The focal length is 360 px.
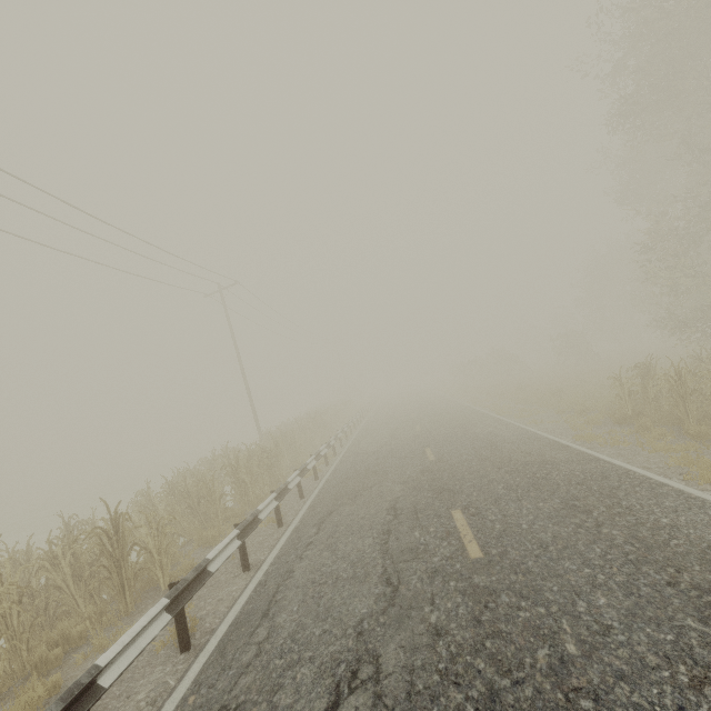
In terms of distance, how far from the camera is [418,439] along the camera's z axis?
14523 millimetres

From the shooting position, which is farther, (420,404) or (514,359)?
(514,359)

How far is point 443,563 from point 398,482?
434cm

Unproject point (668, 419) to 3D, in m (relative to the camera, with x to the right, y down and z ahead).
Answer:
(8.68, 1.77, 9.87)

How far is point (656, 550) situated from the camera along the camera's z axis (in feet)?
14.0

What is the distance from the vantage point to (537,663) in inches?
121

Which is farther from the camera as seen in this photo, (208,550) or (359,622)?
(208,550)

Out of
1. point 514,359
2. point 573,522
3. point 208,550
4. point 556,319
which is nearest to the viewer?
point 573,522

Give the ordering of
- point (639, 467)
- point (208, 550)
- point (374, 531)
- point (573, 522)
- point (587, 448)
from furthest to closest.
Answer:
1. point (587, 448)
2. point (208, 550)
3. point (639, 467)
4. point (374, 531)
5. point (573, 522)

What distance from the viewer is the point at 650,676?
276 centimetres

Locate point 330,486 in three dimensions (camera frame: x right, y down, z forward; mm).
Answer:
(-767, 4008, 10914)

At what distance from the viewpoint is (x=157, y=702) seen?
4.02m

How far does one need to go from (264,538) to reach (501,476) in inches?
222

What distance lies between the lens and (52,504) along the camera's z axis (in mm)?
28188

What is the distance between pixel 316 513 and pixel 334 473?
149 inches

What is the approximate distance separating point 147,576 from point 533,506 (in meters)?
8.25

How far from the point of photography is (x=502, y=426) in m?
13.7

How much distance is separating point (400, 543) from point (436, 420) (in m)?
13.2

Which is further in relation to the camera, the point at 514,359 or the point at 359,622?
the point at 514,359

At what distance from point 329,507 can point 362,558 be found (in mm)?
3241

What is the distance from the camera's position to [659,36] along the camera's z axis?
16391 millimetres

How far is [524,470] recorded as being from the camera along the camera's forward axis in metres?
8.07
